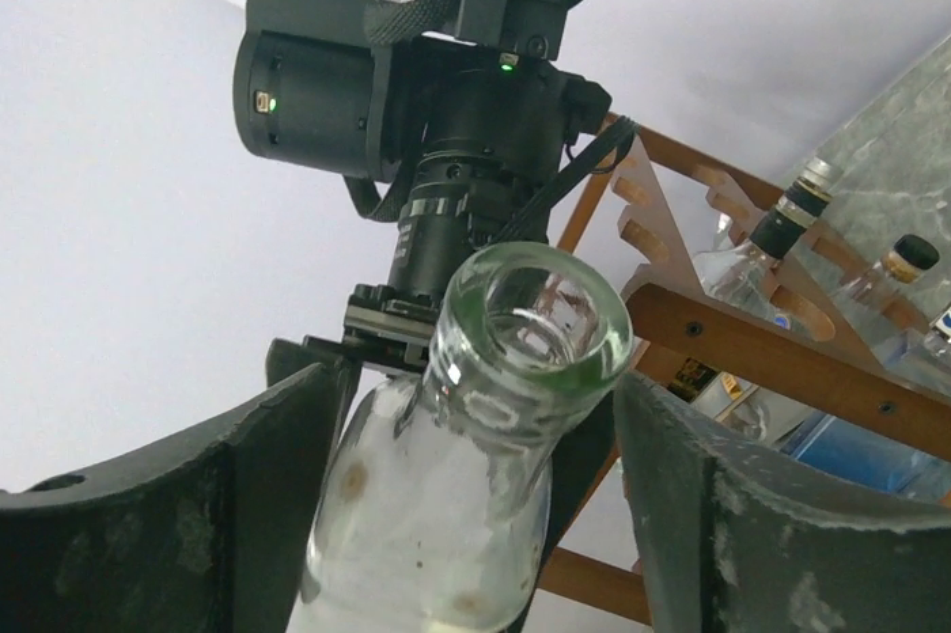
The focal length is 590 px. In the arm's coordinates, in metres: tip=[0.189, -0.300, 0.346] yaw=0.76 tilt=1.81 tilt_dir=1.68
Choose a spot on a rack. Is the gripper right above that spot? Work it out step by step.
Rack: at (794, 362)
Where the gripper would land: right of the picture
Offset right in the picture ≈ 0.026 m, after correcting for the viewing angle (in raw pixels, the point is left of the landing spot)
Offset up in the picture ≈ 0.136 m
Picture right, in the arm's axes = (cos(yaw), sin(yaw)) = (cos(0.76), sin(0.76)) = (0.725, 0.689)
Picture up, in the arm's axes = (-sin(yaw), cos(yaw)) = (-0.689, 0.725)
Move = offset right · picture right + offset up · picture up = 0.026 · (0.725, 0.689) + 0.136 · (-0.689, 0.725) = (-0.075, 0.117) m
Goal = tip + move = (0.189, -0.300) + (-0.075, 0.117) = (0.114, -0.183) m
Distance to move = √((-0.075)² + 0.117²) = 0.139 m
Lined up (within 0.02 m)? 0.139 ≥ 0.02, so no
